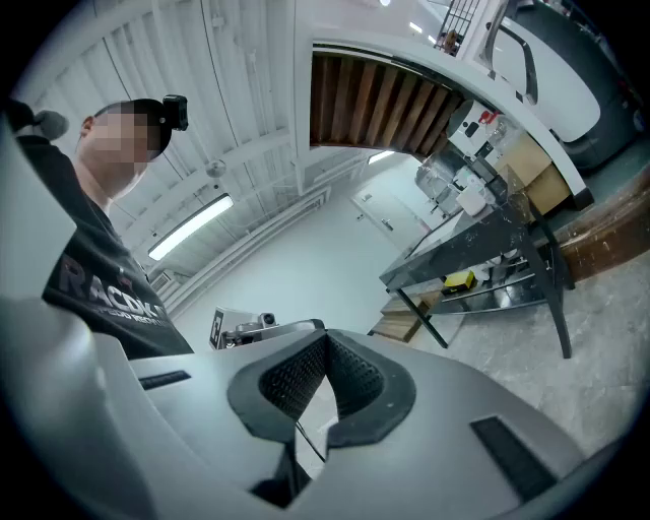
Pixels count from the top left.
Input: Tell me which of pixel column 367, row 177 and pixel column 215, row 240 sits nearer to the lens.
Output: pixel column 215, row 240
Input: Tell me the distance from the viewpoint to pixel column 277, row 243. Measure in m.
Output: about 3.01m
Input: What distance separates pixel column 290, row 134 from the camera (m)?
Output: about 1.54m
